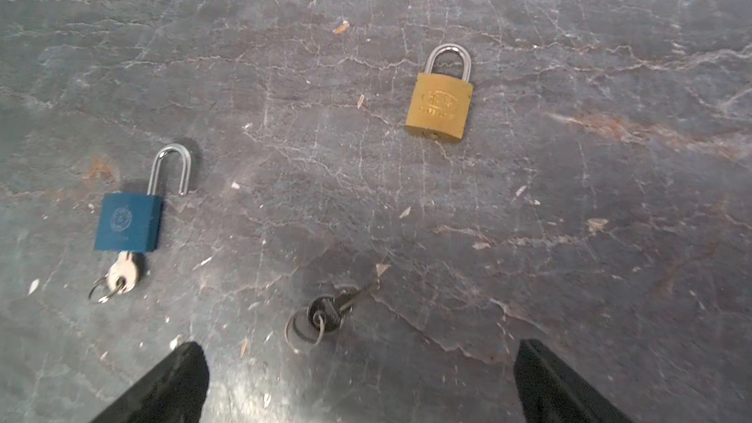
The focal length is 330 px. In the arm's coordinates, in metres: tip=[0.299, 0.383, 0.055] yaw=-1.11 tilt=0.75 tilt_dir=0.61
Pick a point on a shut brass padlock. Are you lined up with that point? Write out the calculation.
Shut brass padlock: pixel (439, 107)
Spot straight below the gripper: (372, 339)
Offset right in the picture: about 0.032 m
Offset up in the picture: about 0.088 m
Picture right, in the arm's axes = (cos(yaw), sin(yaw)) = (cos(-1.11), sin(-1.11)) = (0.445, -0.896)
Picture up, in the arm's axes = (-sin(yaw), cos(yaw)) = (0.896, 0.445)
Move = offset right * picture right + offset up * picture up = 0.032 * (0.445, -0.896) + 0.088 * (0.896, 0.445) = (0.093, 0.010) m
Target = tip + move = (0.299, 0.383) + (0.093, 0.010) = (0.392, 0.393) m
Distance to move = sqrt(0.093^2 + 0.010^2) = 0.094 m
Lined up (within 0.02 m)? 0.094 >= 0.02, so no
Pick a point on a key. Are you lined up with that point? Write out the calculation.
Key: pixel (331, 306)
Spot straight below the gripper: (372, 339)
Offset right in the picture: about -0.017 m
Offset up in the picture: about 0.012 m
Picture right, in the arm's axes = (cos(yaw), sin(yaw)) = (cos(-1.11), sin(-1.11)) = (0.445, -0.896)
Picture up, in the arm's axes = (-sin(yaw), cos(yaw)) = (0.896, 0.445)
Move = offset right * picture right + offset up * picture up = -0.017 * (0.445, -0.896) + 0.012 * (0.896, 0.445) = (0.003, 0.021) m
Target = tip + move = (0.299, 0.383) + (0.003, 0.021) = (0.302, 0.404) m
Distance to move = sqrt(0.003^2 + 0.021^2) = 0.021 m
Lined up (within 0.02 m)? 0.021 >= 0.02, so no
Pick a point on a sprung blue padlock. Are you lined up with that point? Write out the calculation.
Sprung blue padlock: pixel (129, 223)
Spot straight below the gripper: (372, 339)
Offset right in the picture: about -0.108 m
Offset up in the picture: about 0.046 m
Picture right, in the arm's axes = (cos(yaw), sin(yaw)) = (cos(-1.11), sin(-1.11)) = (0.445, -0.896)
Picture up, in the arm's axes = (-sin(yaw), cos(yaw)) = (0.896, 0.445)
Move = offset right * picture right + offset up * picture up = -0.108 * (0.445, -0.896) + 0.046 * (0.896, 0.445) = (-0.007, 0.117) m
Target = tip + move = (0.299, 0.383) + (-0.007, 0.117) = (0.292, 0.500) m
Distance to move = sqrt((-0.007)^2 + 0.117^2) = 0.117 m
Lined up (within 0.02 m)? 0.117 >= 0.02, so no
